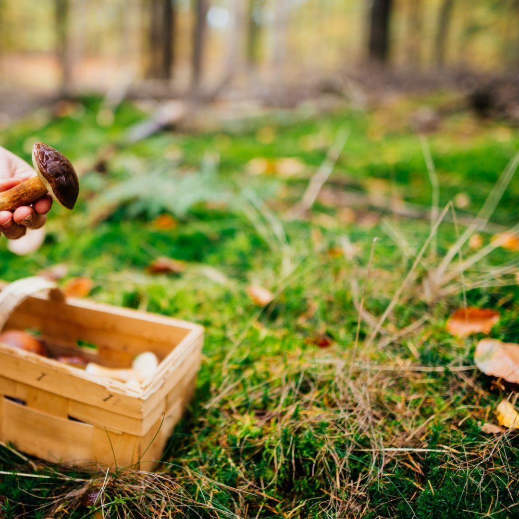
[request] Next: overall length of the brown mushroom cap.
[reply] It comes to about 0.06 metres.
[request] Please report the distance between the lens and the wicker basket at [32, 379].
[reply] Maybe 0.53 metres.
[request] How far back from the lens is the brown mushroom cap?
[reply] Around 0.46 metres.
